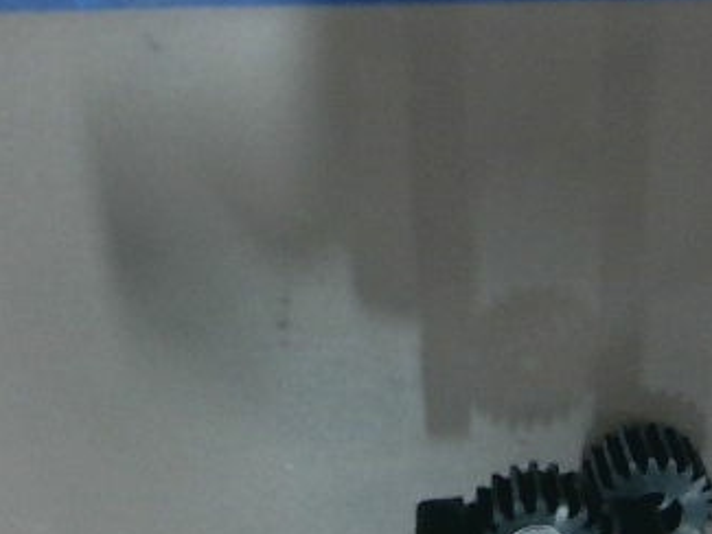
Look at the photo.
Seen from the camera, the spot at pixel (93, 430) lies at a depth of 17.6 centimeters.
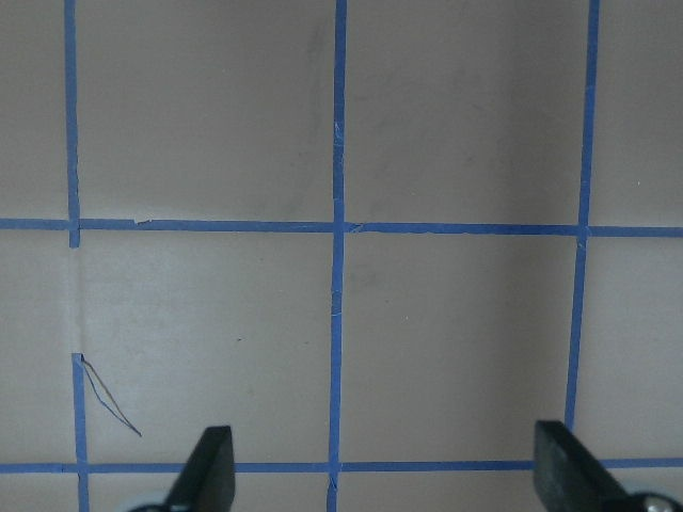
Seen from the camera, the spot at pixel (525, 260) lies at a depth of 48.5 centimeters.
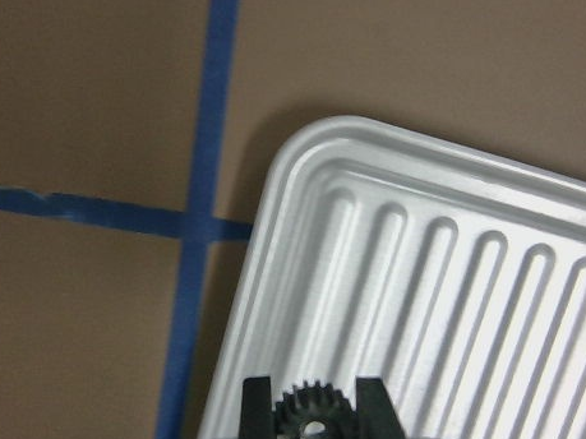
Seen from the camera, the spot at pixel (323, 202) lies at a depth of 21.9 centimeters.
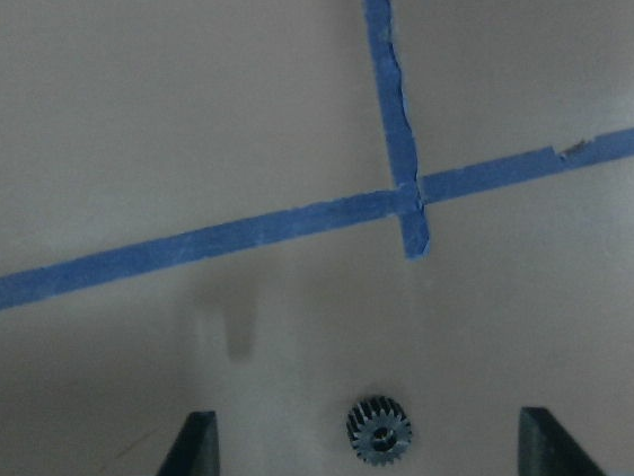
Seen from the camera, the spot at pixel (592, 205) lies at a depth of 19.0 centimeters.
